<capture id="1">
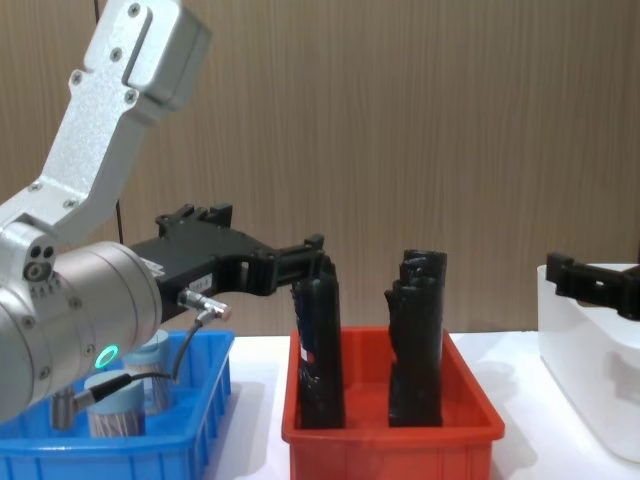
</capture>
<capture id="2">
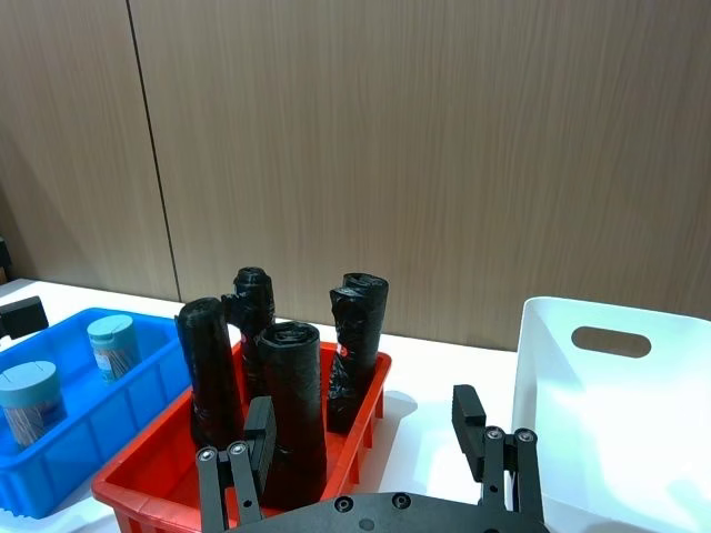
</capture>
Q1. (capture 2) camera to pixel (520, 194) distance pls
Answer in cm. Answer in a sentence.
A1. The range from the camera to pixel (520, 194) is 53.1 centimeters.

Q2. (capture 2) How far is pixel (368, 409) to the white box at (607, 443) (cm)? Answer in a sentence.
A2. The vector from pixel (368, 409) to the white box at (607, 443) has a length of 25.6 centimeters.

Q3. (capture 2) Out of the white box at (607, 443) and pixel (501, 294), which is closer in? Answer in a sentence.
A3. From the camera's viewpoint, the closer of the white box at (607, 443) and pixel (501, 294) is the white box at (607, 443).

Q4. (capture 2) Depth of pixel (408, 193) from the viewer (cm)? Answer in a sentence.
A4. The range from the camera to pixel (408, 193) is 57.5 centimeters.

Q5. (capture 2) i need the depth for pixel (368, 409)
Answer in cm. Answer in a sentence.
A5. The z-distance from the camera to pixel (368, 409) is 39.5 centimeters.

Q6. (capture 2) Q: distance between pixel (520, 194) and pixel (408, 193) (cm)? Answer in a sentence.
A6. The estimated distance from pixel (408, 193) to pixel (520, 194) is 13.9 centimeters.

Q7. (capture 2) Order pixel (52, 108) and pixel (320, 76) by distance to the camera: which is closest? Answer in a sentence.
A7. Comparing how far pixel (52, 108) and pixel (320, 76) are from the camera, the nearer is pixel (320, 76).

